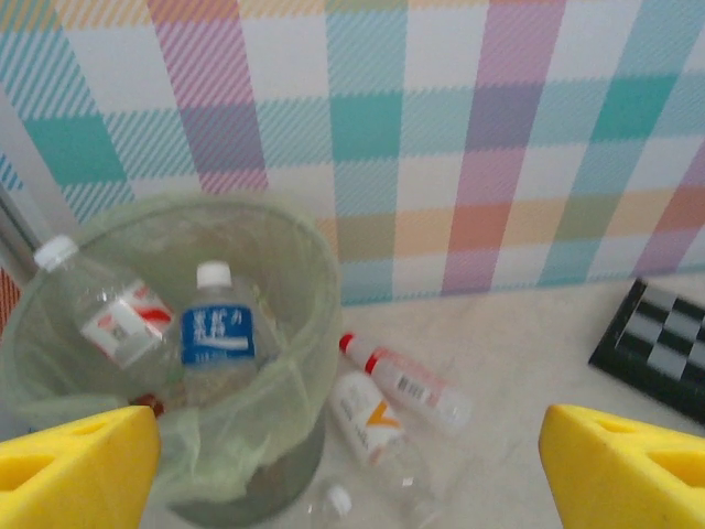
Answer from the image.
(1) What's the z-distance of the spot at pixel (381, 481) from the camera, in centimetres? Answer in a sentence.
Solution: The depth of the spot at pixel (381, 481) is 51.2 cm.
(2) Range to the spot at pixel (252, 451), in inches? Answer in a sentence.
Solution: Along the camera's viewing axis, the spot at pixel (252, 451) is 11.5 in out.
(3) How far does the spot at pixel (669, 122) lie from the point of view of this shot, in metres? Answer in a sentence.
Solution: The camera sees the spot at pixel (669, 122) at a depth of 0.579 m.
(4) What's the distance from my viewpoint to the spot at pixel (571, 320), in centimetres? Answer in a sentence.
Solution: In camera coordinates, the spot at pixel (571, 320) has a depth of 68.3 cm.
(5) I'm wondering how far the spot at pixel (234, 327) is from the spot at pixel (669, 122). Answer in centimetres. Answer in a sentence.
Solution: The 3D distance between the spot at pixel (669, 122) and the spot at pixel (234, 327) comes to 62.4 cm.
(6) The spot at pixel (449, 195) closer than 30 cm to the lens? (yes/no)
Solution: No.
